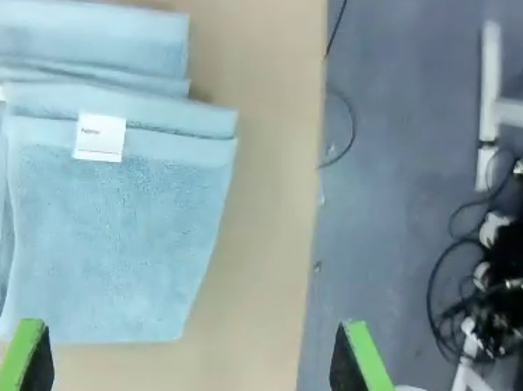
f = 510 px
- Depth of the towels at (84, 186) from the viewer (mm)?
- roughly 348 millimeters
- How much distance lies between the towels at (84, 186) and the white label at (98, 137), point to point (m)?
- roughly 0.036 meters
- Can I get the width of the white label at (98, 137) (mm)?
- roughly 34 millimeters
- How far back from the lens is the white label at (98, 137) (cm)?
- roughly 34.3 centimeters
